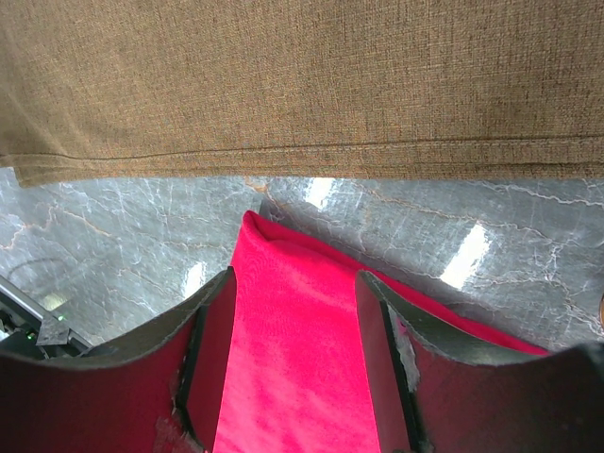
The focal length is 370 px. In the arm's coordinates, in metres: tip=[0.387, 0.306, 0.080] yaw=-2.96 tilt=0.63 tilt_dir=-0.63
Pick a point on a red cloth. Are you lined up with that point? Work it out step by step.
Red cloth: at (296, 394)
Where the gripper would land if lowered vertically: (349, 221)
Offset right in the image ~ -0.021 m
Offset up in the image ~ -0.113 m
Image right, in the arm's axes = (cos(yaw), sin(yaw)) = (cos(-2.96), sin(-2.96)) = (-0.984, -0.181)
Image up, in the arm's axes = (-sin(yaw), cos(yaw)) = (0.181, -0.984)
Move = offset right * image right + offset up * image up = -0.021 * (-0.984, -0.181) + (-0.113) * (0.181, -0.984) = (0.000, 0.115) m
Target = tip + move = (0.387, 0.306) + (0.000, 0.115) = (0.387, 0.421) m
Length of the move = sqrt(0.000**2 + 0.115**2) = 0.115 m
Lined up (within 0.02 m)? 0.115 >= 0.02, so no
